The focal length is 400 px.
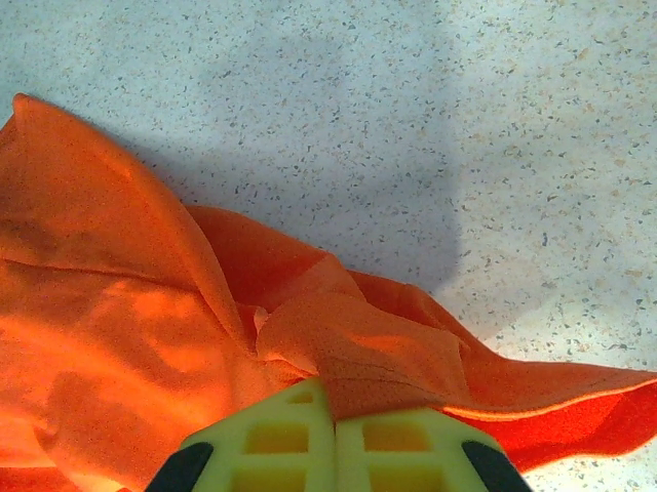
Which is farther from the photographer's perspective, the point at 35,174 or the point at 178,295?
the point at 35,174

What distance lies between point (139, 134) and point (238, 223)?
145 mm

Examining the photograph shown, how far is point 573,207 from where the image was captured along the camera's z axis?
0.723ft

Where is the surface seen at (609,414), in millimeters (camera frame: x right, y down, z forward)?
(116, 69, 166)

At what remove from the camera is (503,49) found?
246 millimetres

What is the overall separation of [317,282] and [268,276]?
1.37 inches

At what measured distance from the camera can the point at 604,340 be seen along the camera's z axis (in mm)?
206

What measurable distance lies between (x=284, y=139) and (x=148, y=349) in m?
0.163

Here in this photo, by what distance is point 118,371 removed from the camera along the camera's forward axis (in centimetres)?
23.9

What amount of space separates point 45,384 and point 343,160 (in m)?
0.245

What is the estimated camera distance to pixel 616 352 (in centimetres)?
20.4

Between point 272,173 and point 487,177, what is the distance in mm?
141

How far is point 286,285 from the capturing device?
23.0 cm

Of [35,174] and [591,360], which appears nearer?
[591,360]

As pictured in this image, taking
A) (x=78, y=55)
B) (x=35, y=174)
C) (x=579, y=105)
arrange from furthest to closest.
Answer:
(x=78, y=55), (x=35, y=174), (x=579, y=105)

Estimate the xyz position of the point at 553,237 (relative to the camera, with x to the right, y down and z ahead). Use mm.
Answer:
(124, -7, 221)

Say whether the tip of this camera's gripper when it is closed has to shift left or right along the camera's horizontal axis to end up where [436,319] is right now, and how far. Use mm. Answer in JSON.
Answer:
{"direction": "right", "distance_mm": 55}

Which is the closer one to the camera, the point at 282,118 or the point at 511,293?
the point at 511,293

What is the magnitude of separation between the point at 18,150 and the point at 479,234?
38.0 cm

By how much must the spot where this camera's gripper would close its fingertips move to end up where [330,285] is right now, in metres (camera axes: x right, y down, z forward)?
(-0.001, -0.016, 0.123)

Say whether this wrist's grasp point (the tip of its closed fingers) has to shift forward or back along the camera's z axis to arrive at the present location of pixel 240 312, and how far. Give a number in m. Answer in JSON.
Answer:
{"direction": "forward", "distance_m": 0.133}

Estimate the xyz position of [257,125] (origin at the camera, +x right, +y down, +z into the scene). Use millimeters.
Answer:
(-53, -91, 293)

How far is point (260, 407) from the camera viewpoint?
0.075 m

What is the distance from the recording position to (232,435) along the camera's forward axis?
66 millimetres

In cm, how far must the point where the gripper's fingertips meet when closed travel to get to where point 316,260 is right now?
14.3

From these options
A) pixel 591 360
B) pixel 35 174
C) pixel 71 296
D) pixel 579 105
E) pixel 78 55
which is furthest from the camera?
pixel 78 55

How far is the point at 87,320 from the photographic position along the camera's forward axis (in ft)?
0.826
